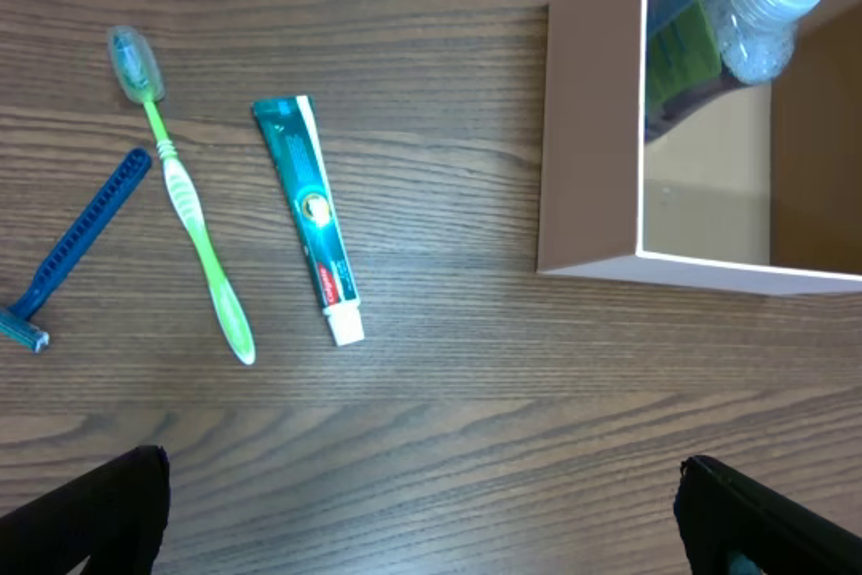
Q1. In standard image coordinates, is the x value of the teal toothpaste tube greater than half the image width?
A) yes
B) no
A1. B

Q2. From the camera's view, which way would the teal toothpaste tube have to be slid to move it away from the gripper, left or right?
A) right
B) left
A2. B

